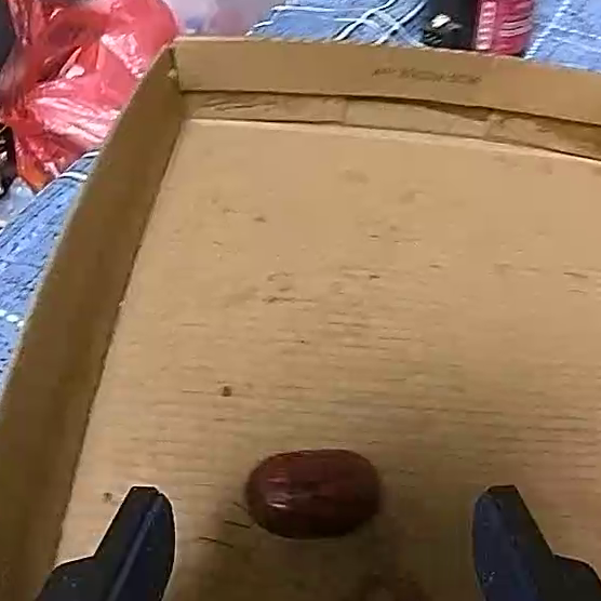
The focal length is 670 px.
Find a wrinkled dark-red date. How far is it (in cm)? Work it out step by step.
Pixel: (303, 490)
Edges: (245, 493), (379, 493)
Apparent size = 379 − 245 = 134 px
True size ≈ 3.2 cm
Distance from the camera = focal length × true size / apparent size = 670 × 3.2 / 134 = 16.0 cm
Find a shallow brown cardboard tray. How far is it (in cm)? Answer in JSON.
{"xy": [465, 270], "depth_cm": 21.9}
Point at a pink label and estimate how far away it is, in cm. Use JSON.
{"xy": [502, 16], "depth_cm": 29.4}
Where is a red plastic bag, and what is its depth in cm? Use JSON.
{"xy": [75, 66], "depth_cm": 63.0}
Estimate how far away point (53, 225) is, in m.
0.234
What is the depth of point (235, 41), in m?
0.241
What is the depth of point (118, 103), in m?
0.616
